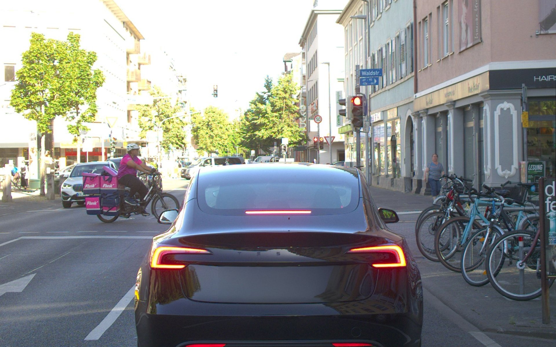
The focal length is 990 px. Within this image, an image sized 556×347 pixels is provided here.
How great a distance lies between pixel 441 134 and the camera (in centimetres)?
3729

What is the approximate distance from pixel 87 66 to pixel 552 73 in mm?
32188

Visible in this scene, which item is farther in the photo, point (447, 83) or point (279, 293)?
point (447, 83)

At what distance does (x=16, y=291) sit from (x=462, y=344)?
560 cm

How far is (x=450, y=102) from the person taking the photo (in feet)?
112

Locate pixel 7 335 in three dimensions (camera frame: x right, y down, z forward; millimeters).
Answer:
(-2314, 1420, 8538)

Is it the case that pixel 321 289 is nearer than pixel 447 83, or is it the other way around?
pixel 321 289

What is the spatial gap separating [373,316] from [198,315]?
102cm

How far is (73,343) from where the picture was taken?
813 cm

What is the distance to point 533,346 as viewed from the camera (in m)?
7.83

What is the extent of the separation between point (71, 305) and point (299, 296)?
4977mm

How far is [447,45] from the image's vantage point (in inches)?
1379

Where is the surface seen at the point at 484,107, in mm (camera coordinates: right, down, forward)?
(6331, -1876, 30083)

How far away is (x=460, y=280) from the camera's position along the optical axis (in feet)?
38.8

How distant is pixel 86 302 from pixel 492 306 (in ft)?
13.8

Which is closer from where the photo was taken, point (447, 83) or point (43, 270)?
point (43, 270)

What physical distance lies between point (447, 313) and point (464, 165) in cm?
2320

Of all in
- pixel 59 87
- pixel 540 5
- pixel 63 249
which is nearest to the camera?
pixel 63 249

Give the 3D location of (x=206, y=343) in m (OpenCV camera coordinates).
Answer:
(-0.41, 1.00, 5.75)

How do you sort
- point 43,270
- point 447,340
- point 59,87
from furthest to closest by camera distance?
point 59,87, point 43,270, point 447,340

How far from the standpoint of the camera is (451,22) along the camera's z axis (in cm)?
3426

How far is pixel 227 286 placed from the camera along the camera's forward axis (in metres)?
5.74

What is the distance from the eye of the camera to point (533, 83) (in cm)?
2686
